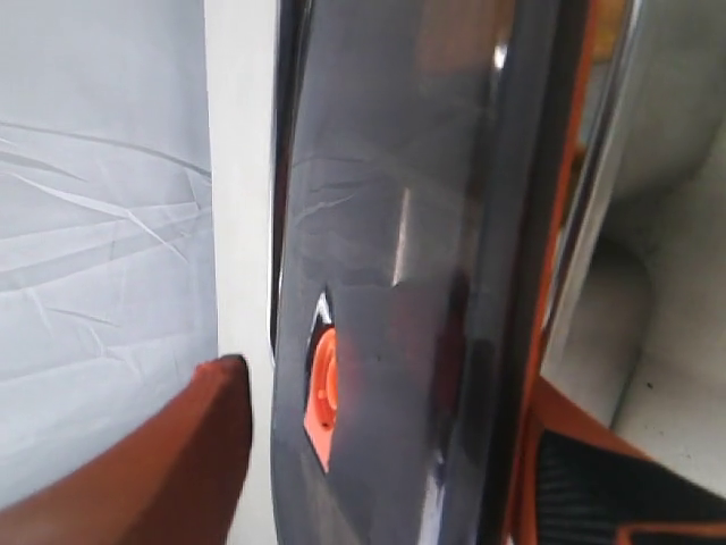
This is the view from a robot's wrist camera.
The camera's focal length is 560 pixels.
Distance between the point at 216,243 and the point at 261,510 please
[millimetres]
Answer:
267 millimetres.
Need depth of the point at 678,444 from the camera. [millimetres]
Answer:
162 millimetres.
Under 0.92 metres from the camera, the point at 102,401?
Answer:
Yes.
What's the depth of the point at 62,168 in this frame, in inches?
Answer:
21.6 inches.
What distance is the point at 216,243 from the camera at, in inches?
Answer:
22.6 inches.
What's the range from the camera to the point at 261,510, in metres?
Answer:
0.551 metres.
